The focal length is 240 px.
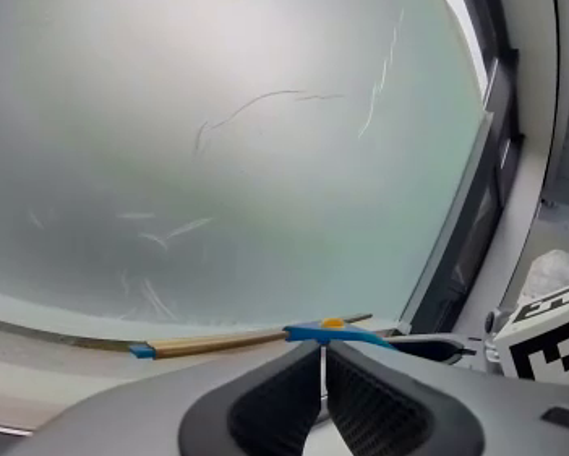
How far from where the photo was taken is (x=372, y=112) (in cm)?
54.5

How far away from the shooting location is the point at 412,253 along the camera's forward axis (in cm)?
92.0

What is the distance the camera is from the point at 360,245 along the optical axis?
2.251 feet

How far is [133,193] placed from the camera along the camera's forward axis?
0.340m

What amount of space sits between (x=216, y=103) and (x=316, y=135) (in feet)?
0.696

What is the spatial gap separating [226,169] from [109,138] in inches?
7.20

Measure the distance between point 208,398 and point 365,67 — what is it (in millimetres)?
636

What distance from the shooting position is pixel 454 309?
1563 mm

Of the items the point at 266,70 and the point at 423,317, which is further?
the point at 423,317

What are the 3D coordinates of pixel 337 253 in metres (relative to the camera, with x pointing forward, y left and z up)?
(0.639, -0.141, -0.070)

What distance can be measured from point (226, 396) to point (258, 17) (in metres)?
0.486

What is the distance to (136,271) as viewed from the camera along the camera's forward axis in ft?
1.233

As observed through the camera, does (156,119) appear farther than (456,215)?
No

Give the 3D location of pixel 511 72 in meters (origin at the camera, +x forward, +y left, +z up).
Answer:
(0.948, -1.338, 0.961)

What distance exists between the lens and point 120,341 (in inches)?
15.31

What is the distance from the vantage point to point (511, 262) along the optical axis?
1.401 metres

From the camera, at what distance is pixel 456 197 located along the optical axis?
1030 millimetres

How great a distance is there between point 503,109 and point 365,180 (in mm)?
1192

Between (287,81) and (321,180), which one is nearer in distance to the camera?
(287,81)

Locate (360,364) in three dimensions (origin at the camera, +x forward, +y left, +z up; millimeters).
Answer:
(80, -27, -50)

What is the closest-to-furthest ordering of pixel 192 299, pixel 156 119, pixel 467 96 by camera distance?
pixel 156 119 < pixel 192 299 < pixel 467 96

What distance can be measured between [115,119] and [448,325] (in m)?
2.165

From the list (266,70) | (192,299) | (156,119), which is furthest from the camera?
(192,299)
